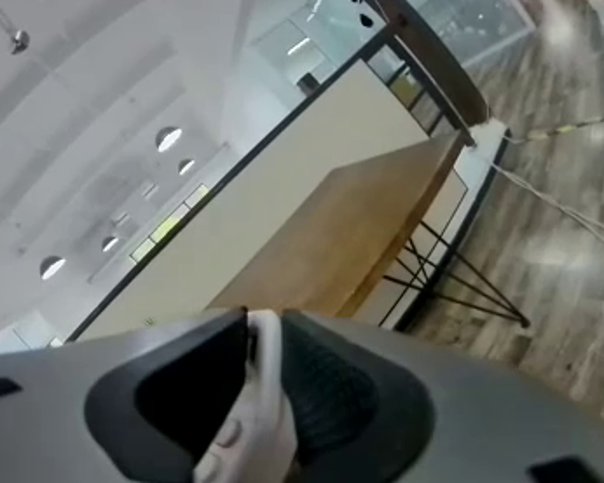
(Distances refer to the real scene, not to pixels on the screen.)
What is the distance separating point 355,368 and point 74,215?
570.8 cm

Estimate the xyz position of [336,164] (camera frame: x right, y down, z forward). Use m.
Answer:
(0.139, -0.298, 1.006)

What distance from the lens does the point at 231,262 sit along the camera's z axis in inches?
36.10

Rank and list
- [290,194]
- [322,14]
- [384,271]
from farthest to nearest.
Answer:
[322,14]
[290,194]
[384,271]

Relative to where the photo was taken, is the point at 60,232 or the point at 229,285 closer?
the point at 229,285

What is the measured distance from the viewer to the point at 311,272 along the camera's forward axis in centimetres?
55.1

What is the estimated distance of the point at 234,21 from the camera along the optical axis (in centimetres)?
192.0

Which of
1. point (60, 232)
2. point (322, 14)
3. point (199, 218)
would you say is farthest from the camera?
point (60, 232)

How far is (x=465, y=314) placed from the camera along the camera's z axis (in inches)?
39.65

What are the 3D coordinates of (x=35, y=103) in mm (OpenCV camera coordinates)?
(-3144, -1448, 1885)

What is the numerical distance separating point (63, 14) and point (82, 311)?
558.7 cm

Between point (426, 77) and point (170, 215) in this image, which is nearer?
point (426, 77)

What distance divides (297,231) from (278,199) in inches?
8.24

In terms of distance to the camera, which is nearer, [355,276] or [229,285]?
[355,276]

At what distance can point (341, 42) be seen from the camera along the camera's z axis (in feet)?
11.333

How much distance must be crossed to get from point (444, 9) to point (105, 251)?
7.752 metres

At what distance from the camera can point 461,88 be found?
4.373 feet

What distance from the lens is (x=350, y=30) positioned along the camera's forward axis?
126.35 inches

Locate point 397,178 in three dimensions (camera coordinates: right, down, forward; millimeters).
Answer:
(208, -129, 548)

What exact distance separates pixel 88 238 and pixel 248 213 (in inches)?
222.12

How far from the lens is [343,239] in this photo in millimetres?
548

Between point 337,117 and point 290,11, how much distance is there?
3732 millimetres

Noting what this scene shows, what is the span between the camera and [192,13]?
2.130m
